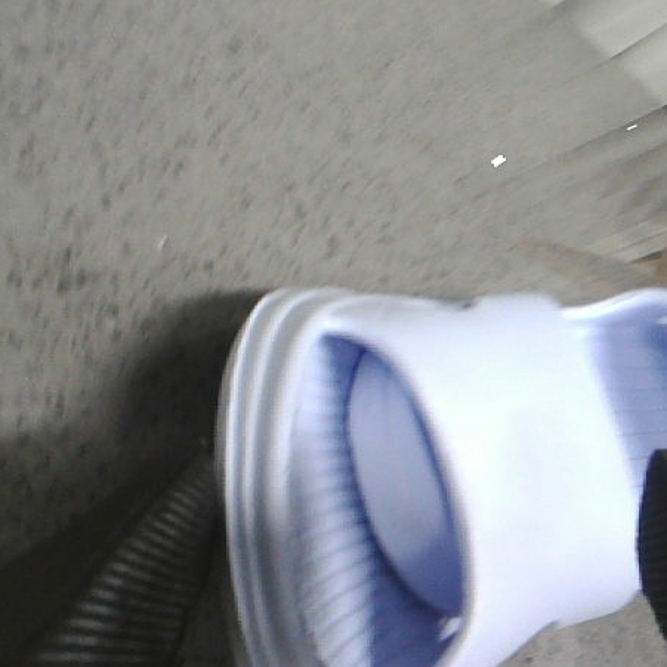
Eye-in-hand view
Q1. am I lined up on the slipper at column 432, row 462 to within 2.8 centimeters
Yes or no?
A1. Yes

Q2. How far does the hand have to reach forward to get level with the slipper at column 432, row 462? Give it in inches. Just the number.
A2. 1.0

